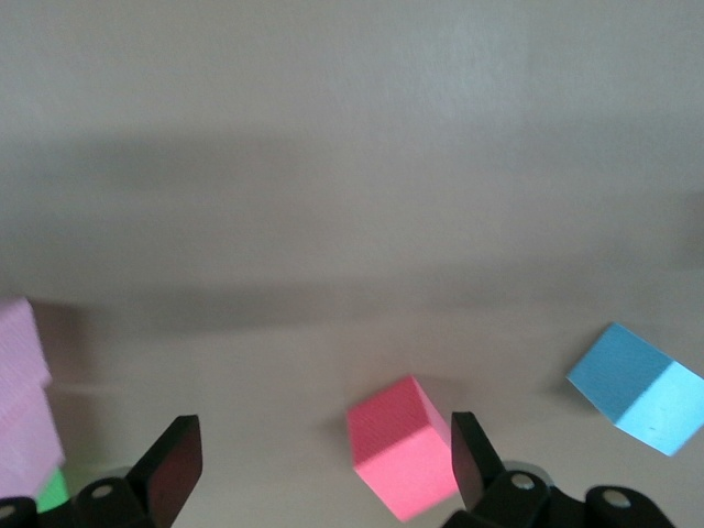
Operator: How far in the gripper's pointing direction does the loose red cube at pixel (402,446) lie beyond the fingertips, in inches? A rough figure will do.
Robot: 4 inches
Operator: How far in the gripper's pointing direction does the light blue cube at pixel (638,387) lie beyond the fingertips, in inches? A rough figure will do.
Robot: 5 inches
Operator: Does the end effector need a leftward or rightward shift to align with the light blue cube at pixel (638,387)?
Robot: Right
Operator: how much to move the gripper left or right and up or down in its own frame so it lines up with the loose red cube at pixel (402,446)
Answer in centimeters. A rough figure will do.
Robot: Right 4 centimeters / down 7 centimeters
